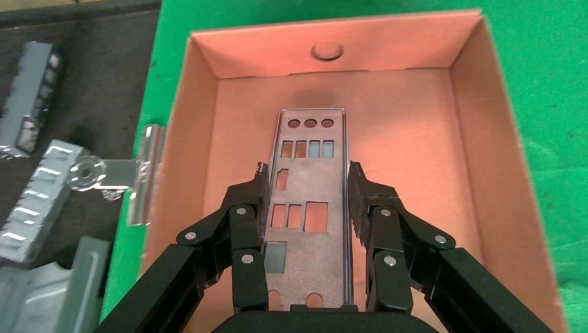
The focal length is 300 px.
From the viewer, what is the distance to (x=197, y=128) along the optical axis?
247mm

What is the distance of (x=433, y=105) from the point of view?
0.253 meters

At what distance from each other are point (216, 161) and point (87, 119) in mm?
182

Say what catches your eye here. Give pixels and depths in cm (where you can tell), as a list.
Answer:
- plate [309,209]
- clip [132,177]
- box [499,174]: 20.0 cm

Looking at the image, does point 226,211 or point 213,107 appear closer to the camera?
point 226,211

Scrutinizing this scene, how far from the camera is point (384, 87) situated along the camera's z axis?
0.263m

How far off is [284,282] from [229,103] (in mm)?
190

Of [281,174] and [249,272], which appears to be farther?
[281,174]

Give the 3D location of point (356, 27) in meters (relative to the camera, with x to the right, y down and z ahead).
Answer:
(0.046, -0.107, 0.225)

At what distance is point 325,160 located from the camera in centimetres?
17.5

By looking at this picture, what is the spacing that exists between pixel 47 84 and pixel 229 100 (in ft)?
0.743

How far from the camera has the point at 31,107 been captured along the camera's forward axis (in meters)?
0.316

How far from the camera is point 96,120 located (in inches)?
12.89

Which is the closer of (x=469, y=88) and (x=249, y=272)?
(x=249, y=272)

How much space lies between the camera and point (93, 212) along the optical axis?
0.990 ft

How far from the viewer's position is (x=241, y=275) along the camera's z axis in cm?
8.8

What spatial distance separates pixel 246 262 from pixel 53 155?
0.330 metres

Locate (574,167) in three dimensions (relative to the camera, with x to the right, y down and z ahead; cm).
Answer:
(21.0, -0.2, 22.4)
